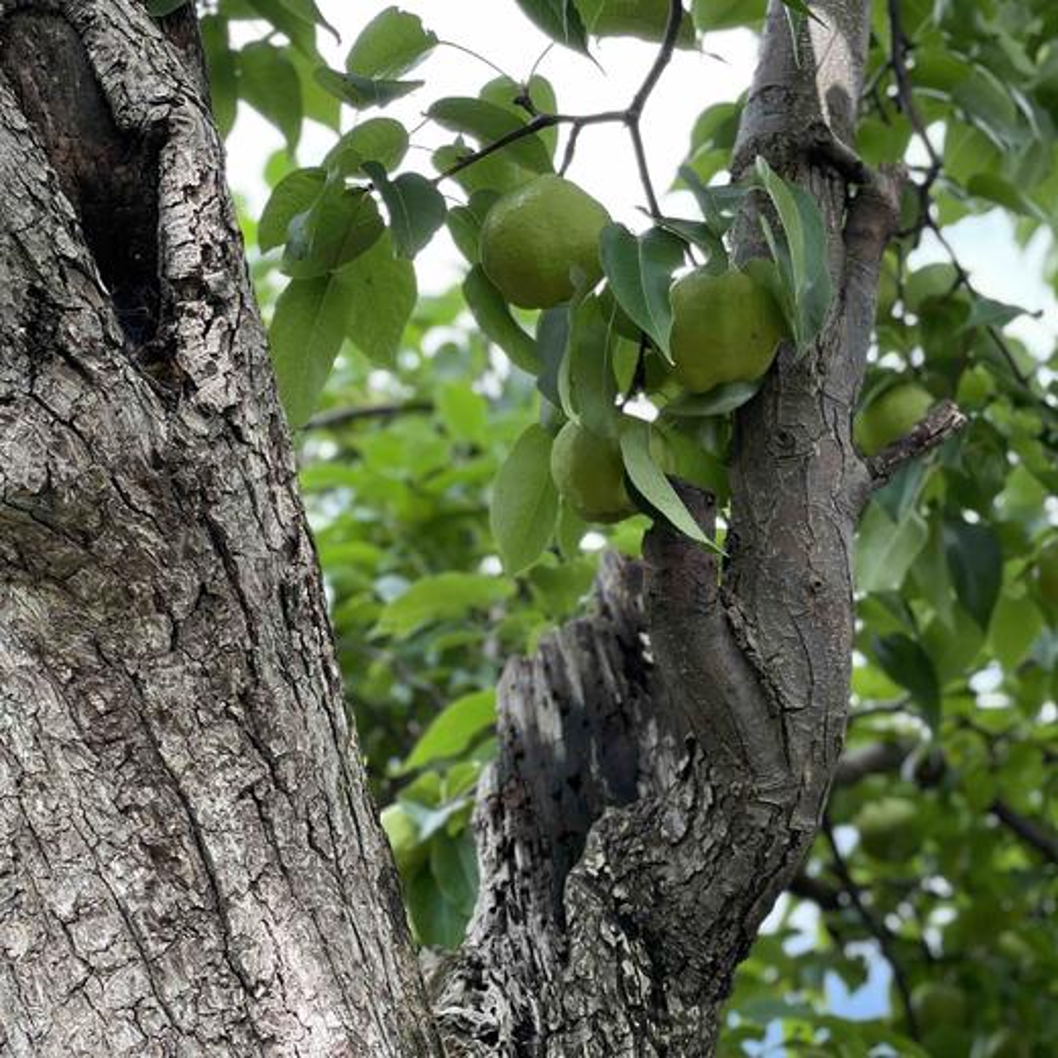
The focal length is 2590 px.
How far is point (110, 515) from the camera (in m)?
1.025
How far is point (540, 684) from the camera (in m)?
1.534
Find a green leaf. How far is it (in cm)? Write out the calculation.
Location: (800, 255)
Opposite edges: (763, 159), (814, 336)
Size in pixels = sqrt((814 - 763)**2 + (336 - 159)**2) = 184 px
True size ~ 8.2 cm
Distance from the camera = focal length * true size / size in pixels = 2590 * 8.2 / 184 = 115.4 cm
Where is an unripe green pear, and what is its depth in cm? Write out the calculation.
Location: (542, 243)
Opposite edges: (505, 296), (578, 188)
Size in pixels = sqrt((578 - 505)**2 + (296 - 188)**2) = 130 px
True size ~ 6.0 cm
Distance from the camera = focal length * true size / size in pixels = 2590 * 6.0 / 130 = 119.5 cm
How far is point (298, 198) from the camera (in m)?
1.235
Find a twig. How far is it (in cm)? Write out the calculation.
Location: (873, 928)
Opposite edges: (823, 820), (918, 1038)
Size in pixels = sqrt((918 - 823)**2 + (1038 - 820)**2) = 238 px
True size ~ 20.4 cm
Distance from the camera = focal length * true size / size in pixels = 2590 * 20.4 / 238 = 222.0 cm
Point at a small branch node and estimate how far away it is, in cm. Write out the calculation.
Location: (916, 442)
Opposite edges: (871, 477), (959, 409)
Size in pixels = sqrt((959 - 871)**2 + (477 - 409)**2) = 111 px
True size ~ 5.2 cm
Distance from the camera = focal length * true size / size in pixels = 2590 * 5.2 / 111 = 121.3 cm
